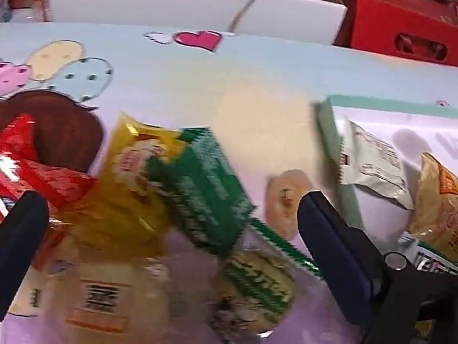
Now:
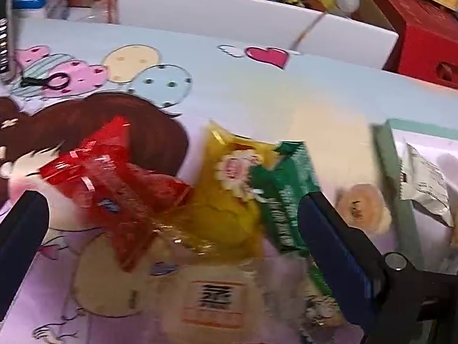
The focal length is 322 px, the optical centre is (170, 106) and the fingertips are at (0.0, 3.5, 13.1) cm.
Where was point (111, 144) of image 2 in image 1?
[12, 142]
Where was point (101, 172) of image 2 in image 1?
[0, 171]
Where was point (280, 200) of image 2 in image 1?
[179, 193]
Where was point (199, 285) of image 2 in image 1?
[85, 285]
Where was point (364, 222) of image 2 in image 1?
[292, 213]
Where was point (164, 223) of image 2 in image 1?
[61, 220]
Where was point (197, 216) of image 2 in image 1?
[96, 212]
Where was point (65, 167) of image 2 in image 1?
out of view
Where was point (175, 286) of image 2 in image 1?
[66, 285]
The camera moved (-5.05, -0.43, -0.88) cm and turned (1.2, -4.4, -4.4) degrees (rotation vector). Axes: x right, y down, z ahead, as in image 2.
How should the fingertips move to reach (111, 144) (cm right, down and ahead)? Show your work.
In image 1: (12, 142)
Lens distortion: too large to triangulate
Estimated depth ≈ 20.4 cm
Right of the camera = (x − centre x) × depth ÷ focal length = (111 − 170) × 20.4 ÷ 322 = -3.7 cm
Down from the camera = (y − centre y) × depth ÷ focal length = (144 − 106) × 20.4 ÷ 322 = 2.4 cm
Offset = (right, down, depth) − fingertips = (-3.7, 2.4, 20.4) − (0.0, 3.5, 13.1) = (-3.7, -1.1, 7.3) cm
Would closing now pinch that exact spot? no
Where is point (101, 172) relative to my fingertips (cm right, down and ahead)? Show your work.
In image 1: (0, 171)
Lens distortion: too large to triangulate
Estimated depth ≈ 18.7 cm
Right of the camera ≈ -4.2 cm
Down from the camera ≈ 4.0 cm
Offset = (right, down, depth) − fingertips = (-4.2, 4.0, 18.7) − (0.0, 3.5, 13.1) = (-4.2, 0.5, 5.6) cm
Would closing now pinch that exact spot? no
